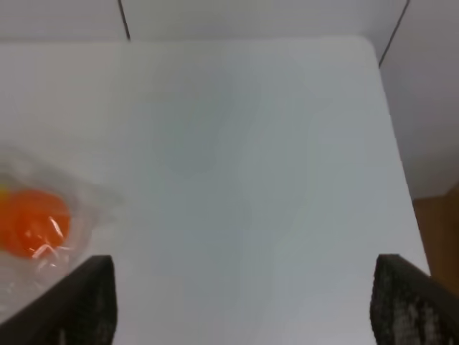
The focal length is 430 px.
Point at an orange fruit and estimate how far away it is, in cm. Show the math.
Location: (32, 223)
Edge pixels: (35, 189), (35, 257)
Span in the image = 257 - 189 = 68 px
True span ≈ 8.4 cm
Distance = focal length * true span / span in the image = 430 * 8.4 / 68 = 53.1 cm
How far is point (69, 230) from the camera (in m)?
0.519
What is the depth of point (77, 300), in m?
0.092
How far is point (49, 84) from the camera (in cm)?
61.3
